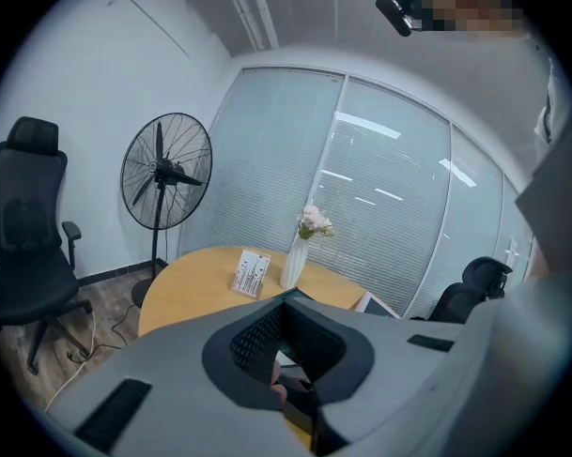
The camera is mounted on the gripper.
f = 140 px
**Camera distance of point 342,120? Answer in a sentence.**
Its depth is about 91.4 cm.

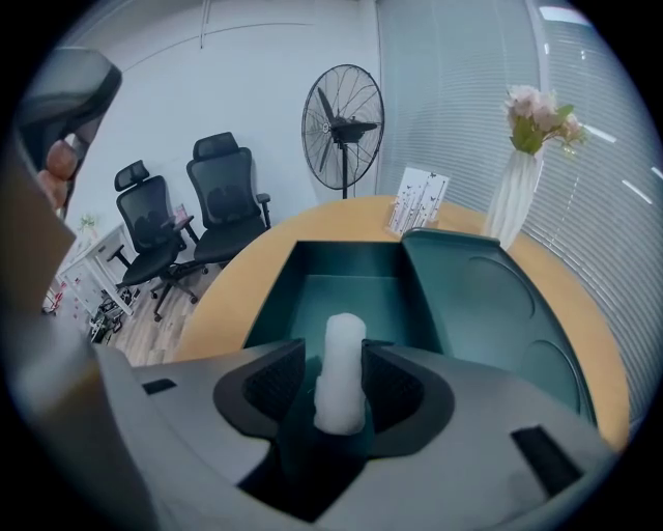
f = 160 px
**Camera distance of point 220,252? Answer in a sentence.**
Its depth is about 85.6 cm.

